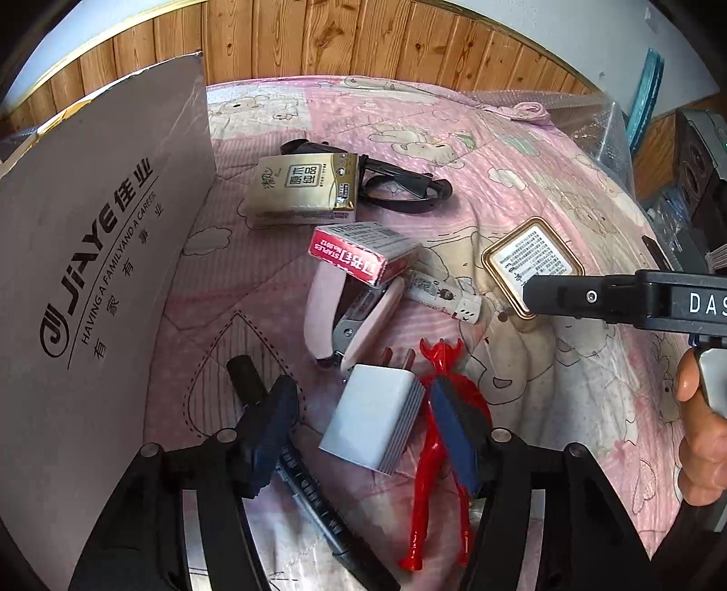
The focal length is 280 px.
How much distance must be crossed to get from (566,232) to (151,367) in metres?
0.381

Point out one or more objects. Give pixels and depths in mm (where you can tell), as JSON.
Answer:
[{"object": "pink stapler", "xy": [327, 318], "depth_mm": 127}, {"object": "white charger", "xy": [370, 421], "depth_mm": 103}, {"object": "tissue pack", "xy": [302, 191], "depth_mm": 164}, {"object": "black marker", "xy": [314, 500], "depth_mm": 93}, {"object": "quilt", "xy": [523, 150], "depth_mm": 358}, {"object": "cardboard box", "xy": [91, 273]}]

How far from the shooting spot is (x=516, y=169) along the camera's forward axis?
301 millimetres

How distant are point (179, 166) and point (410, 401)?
187 millimetres

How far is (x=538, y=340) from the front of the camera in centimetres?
15.9

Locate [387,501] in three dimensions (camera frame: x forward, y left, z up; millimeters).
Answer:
(104, -11, -88)

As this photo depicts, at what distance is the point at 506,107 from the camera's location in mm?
470

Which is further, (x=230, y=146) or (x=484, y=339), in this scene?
(x=230, y=146)

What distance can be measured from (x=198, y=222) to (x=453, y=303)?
18.7 cm

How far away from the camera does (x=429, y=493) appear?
0.342 ft

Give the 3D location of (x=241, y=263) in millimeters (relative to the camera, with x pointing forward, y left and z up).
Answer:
(162, 76, 28)

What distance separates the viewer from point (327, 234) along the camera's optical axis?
0.122 metres

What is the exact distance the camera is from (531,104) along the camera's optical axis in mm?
426

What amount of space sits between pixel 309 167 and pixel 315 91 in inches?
13.45

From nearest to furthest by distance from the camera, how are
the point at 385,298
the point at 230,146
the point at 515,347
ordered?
the point at 385,298 < the point at 515,347 < the point at 230,146

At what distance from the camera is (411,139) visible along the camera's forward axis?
0.289m

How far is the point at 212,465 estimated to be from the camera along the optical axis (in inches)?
2.39
